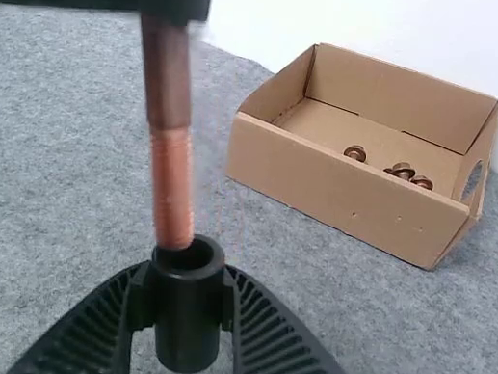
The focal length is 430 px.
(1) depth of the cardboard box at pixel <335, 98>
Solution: 49.2 centimetres
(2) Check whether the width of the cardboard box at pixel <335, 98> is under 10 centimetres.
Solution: no
